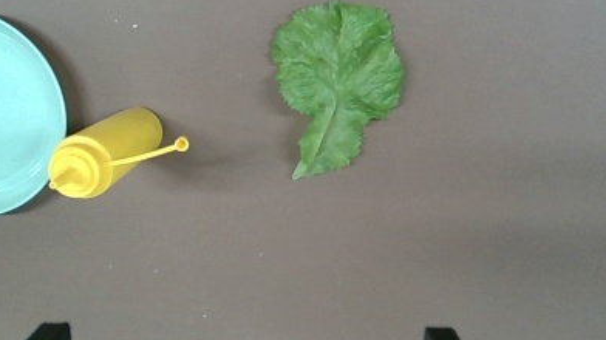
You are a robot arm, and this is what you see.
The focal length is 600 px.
Prompt: how wide would u say the lettuce leaf at pixel (336, 76) is
Reply in plain English.
Response: roughly 4.4 inches

